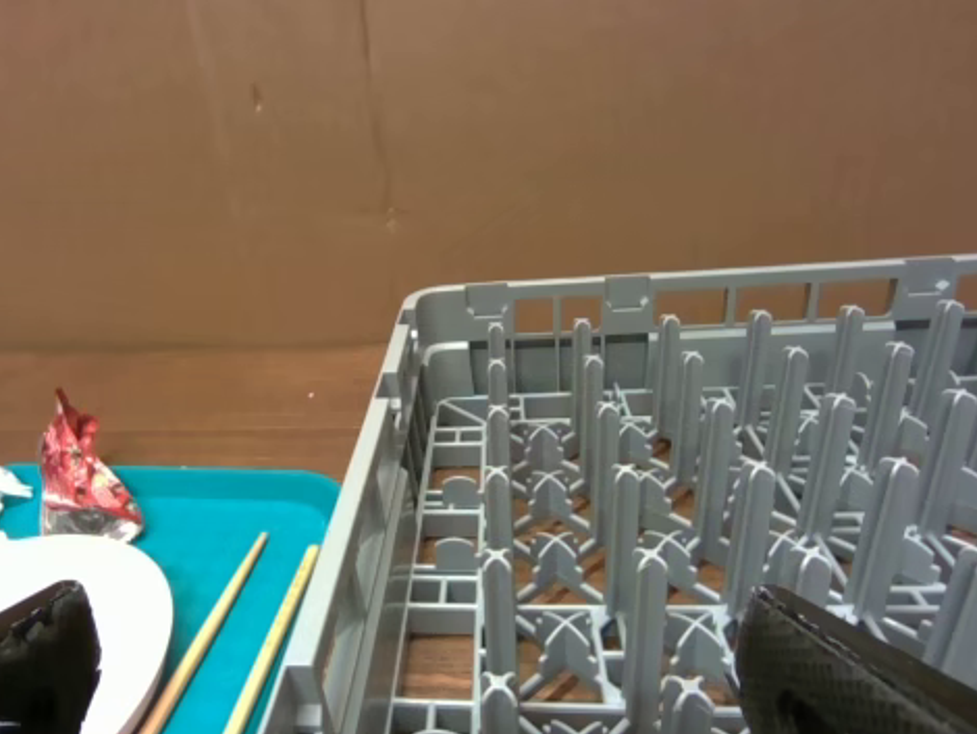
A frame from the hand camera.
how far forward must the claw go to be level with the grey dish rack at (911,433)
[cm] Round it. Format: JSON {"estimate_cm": 26}
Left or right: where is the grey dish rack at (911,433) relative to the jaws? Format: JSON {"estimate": "right"}
